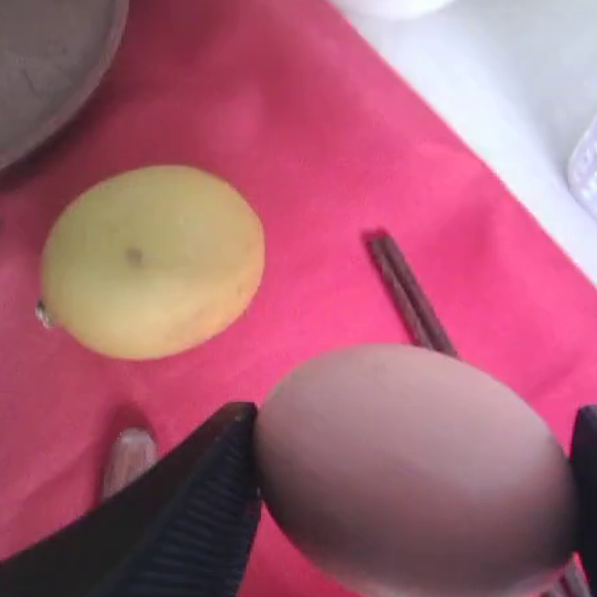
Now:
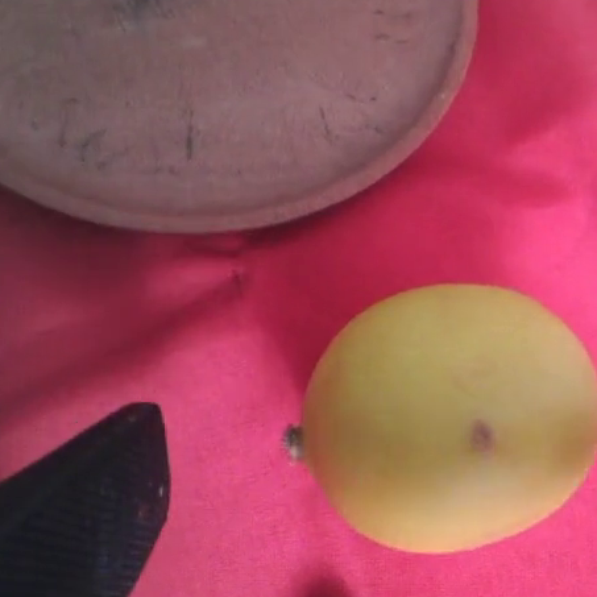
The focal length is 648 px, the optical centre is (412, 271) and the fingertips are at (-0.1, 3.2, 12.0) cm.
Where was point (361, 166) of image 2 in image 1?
[58, 108]
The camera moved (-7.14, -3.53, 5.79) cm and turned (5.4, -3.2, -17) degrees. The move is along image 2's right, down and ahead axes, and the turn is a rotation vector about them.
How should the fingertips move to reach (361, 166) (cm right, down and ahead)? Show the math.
In image 1: (58, 108)
Lens distortion: small
With the camera's turn undone = (58, 108) rotated by (-5.4, 3.2, 17) degrees = (162, 88)
Parallax in x = 162 − 361 = -199 px
Pixels from centre = 162 − 412 = -250 px
Depth = (focal length × move right − pixels from centre × move ahead) ÷ parallax = (648 × (-7.14) − (-250) × 5.79) ÷ (-199) = (-4626.72 − (-1447.5)) ÷ (-199) = -3179.22 ÷ (-199) = 16.0 cm
Right of the camera = (x − centre x) × depth ÷ focal length = (361 − 412) × 16.0 ÷ 648 = -1.3 cm
Down from the camera = (y − centre y) × depth ÷ focal length = (166 − 271) × 16.0 ÷ 648 = -2.6 cm
From the fingertips = (right, down, depth) − fingertips = (-1.3, -2.6, 16.0) − (-0.1, 3.2, 12.0) = (-1.2, -5.8, 4.0) cm
Between the fingers? no
